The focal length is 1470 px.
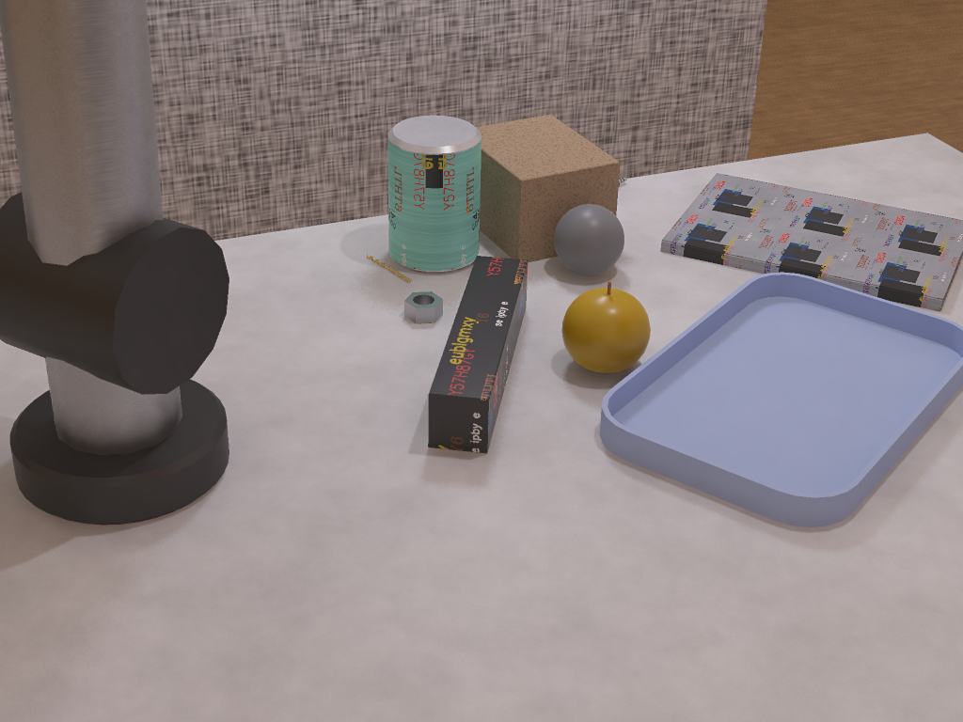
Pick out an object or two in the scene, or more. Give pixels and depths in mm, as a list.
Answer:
- ball (589, 239): 1158 mm
- box (539, 182): 1178 mm

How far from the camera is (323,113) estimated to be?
1.58m

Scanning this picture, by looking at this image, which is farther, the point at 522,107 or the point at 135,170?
the point at 522,107

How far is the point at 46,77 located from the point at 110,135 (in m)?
0.04

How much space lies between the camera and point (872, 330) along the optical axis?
1.12 metres

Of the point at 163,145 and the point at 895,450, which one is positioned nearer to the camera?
the point at 895,450

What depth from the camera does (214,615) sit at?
82.6cm

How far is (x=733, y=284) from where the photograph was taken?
118.6cm

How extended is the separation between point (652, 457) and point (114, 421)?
13.33 inches

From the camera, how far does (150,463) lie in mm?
891

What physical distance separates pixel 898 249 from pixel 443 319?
39.2cm

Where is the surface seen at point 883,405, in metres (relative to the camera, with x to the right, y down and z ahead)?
(0.280, 0.031, 1.027)

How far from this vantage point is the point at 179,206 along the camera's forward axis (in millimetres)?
1564

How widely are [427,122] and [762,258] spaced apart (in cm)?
29.3

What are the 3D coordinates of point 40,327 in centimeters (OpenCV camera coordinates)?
(-25.4, -1.9, 84.8)

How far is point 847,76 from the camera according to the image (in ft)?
13.43

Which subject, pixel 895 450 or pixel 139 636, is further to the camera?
pixel 895 450

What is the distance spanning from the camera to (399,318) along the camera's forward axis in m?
1.13
